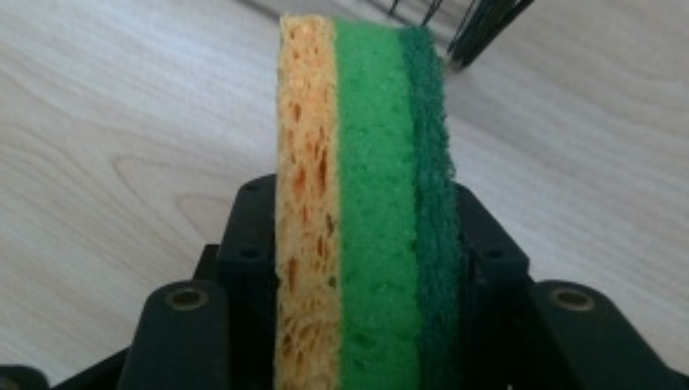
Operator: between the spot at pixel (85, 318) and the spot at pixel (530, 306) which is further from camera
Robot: the spot at pixel (85, 318)
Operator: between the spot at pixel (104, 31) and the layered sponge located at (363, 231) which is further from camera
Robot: the spot at pixel (104, 31)
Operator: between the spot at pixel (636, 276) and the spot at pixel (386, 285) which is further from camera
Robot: the spot at pixel (636, 276)
